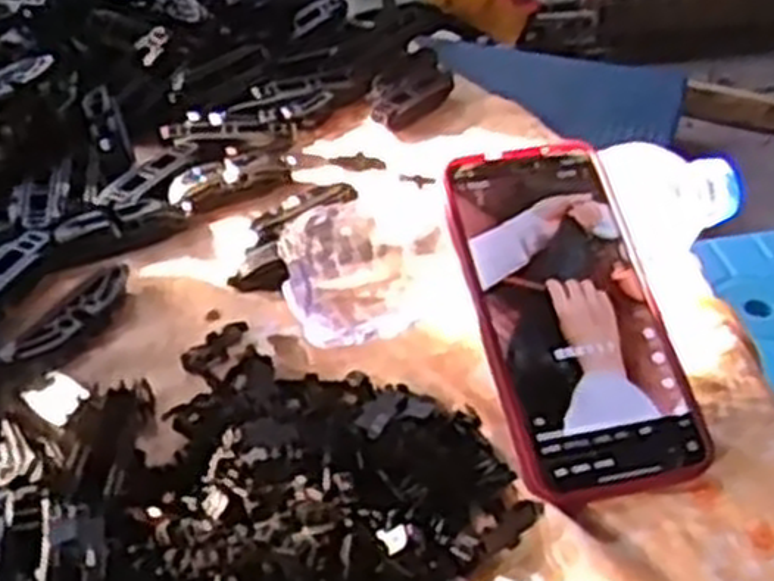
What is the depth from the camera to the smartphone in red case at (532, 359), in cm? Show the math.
Edge pixels: (523, 148), (626, 493)
Actual size parallel to the image plane: about 15.1 cm
Apparent size = sqrt((626 - 523)^2 + (493 - 148)^2) = 360 px
Focal length: about 1120 px
Depth = focal length * actual size / apparent size = 1120 * 15.1 / 360 = 47.0 cm
